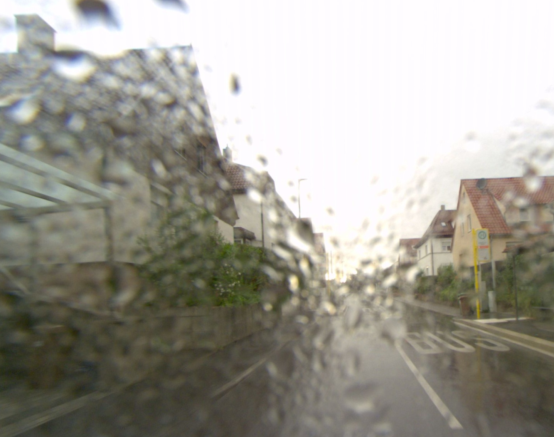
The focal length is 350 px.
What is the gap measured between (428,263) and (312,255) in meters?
14.8

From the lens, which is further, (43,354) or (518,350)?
(518,350)

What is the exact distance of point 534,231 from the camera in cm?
1999

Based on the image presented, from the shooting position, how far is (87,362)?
6.05m

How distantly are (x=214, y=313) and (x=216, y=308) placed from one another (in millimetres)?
174

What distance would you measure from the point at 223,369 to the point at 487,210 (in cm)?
2218

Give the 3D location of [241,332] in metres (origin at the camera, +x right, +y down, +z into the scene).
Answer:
(-1.00, 3.35, 10.42)

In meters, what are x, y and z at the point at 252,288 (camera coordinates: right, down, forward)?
(-0.71, 2.23, 11.49)

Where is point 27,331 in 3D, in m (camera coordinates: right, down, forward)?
(-3.70, 1.80, 6.20)

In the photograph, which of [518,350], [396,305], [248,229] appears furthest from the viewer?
[396,305]

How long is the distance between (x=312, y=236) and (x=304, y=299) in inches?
996

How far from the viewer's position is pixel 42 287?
966cm

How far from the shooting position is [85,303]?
9362mm

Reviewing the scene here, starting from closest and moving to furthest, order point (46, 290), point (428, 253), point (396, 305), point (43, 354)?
point (43, 354) → point (46, 290) → point (428, 253) → point (396, 305)

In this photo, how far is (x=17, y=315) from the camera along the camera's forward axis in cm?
646

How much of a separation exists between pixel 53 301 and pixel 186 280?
2.83 m

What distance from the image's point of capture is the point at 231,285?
1075 centimetres

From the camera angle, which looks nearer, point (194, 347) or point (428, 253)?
point (194, 347)

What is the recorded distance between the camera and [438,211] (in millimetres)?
43803

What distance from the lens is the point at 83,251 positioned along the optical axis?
31.2ft

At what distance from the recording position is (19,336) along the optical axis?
20.4ft

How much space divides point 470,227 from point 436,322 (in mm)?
11192

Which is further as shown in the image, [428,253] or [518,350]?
[428,253]
